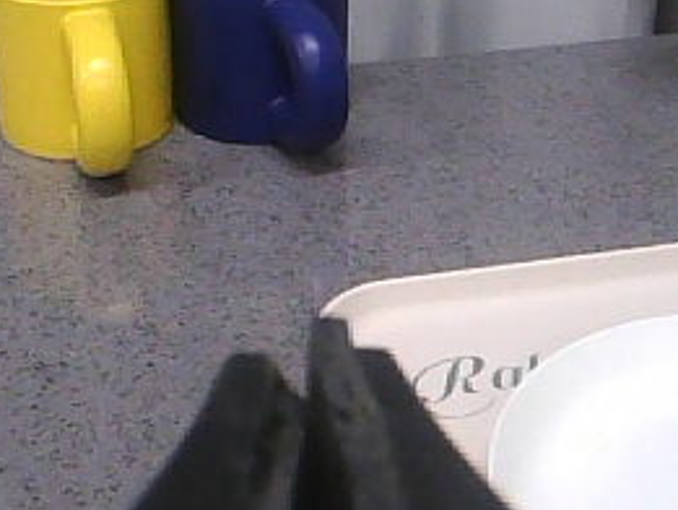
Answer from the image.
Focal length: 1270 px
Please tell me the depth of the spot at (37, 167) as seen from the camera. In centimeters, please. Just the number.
60.0
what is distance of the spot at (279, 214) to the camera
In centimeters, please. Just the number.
56.1
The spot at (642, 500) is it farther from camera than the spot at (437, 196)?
No
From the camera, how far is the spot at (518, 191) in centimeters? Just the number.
57.8
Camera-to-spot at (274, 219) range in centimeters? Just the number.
55.6
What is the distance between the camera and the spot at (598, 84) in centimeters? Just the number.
67.8
